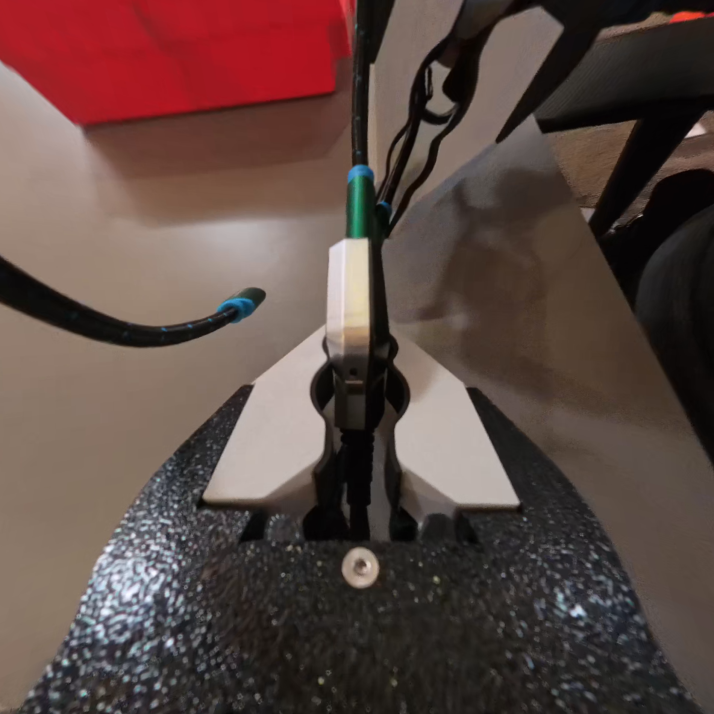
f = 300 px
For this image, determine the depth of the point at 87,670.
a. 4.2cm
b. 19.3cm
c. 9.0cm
a
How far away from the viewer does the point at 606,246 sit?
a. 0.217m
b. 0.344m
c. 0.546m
b
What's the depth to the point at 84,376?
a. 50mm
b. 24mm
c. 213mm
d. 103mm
c
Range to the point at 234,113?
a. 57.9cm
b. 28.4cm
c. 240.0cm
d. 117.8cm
b
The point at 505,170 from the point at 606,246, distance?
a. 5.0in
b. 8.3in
b
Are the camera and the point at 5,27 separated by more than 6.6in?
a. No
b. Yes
b
